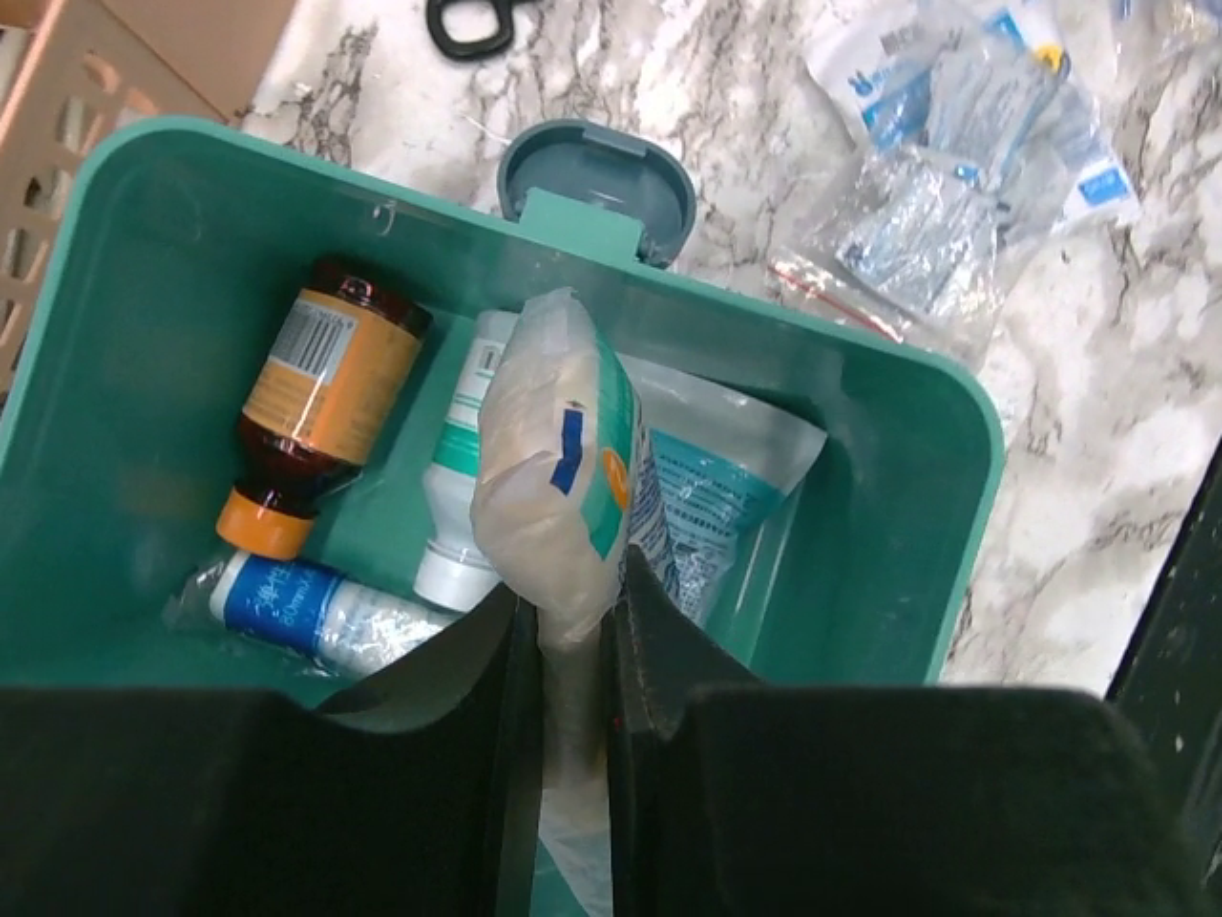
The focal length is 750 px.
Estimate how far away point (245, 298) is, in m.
0.231
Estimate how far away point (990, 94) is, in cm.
26.2
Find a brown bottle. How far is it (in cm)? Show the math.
Position in the image: (346, 348)
Edges: (249, 550), (375, 285)
Size in pixels = sqrt((375 - 249)**2 + (550 - 285)**2) = 293 px
True size ~ 9.7 cm
Depth = focal length * true size / size in pixels = 750 * 9.7 / 293 = 24.8 cm
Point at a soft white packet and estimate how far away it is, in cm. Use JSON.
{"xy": [566, 488], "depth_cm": 10.1}
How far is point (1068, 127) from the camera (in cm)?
27.3
